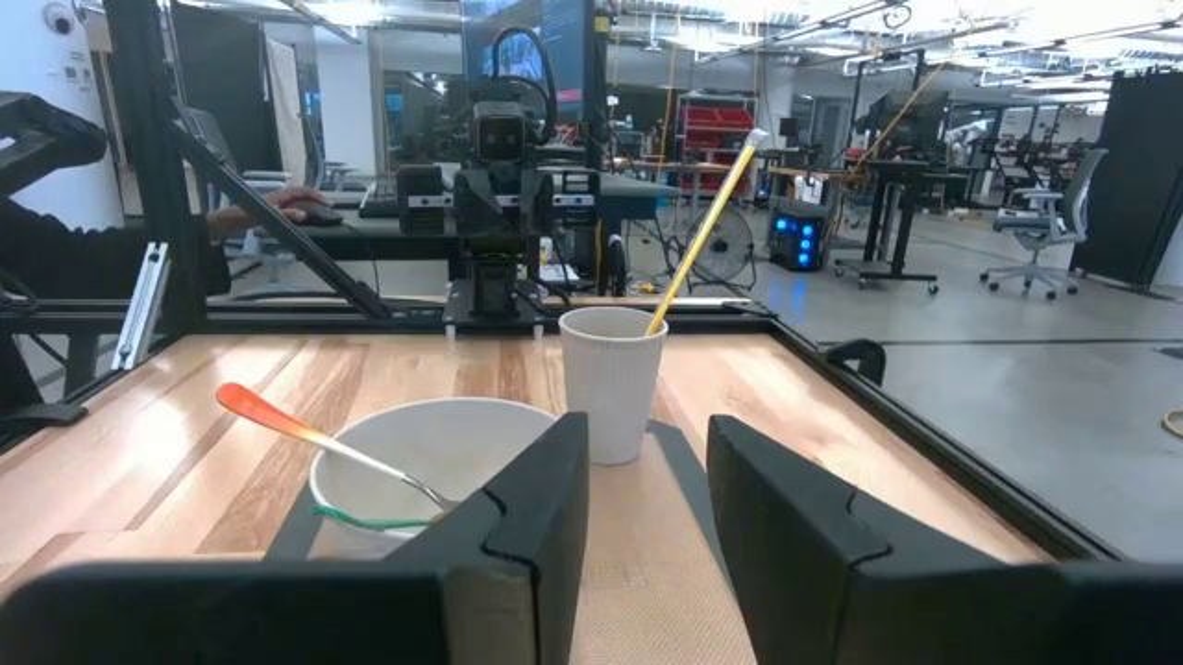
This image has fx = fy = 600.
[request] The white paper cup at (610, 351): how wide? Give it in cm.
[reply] 6.7
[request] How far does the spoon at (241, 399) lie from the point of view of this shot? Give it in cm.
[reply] 33.0
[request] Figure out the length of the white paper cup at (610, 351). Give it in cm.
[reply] 12.6
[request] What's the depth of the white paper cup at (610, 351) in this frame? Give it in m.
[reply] 0.428
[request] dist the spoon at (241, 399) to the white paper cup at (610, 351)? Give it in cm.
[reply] 23.1
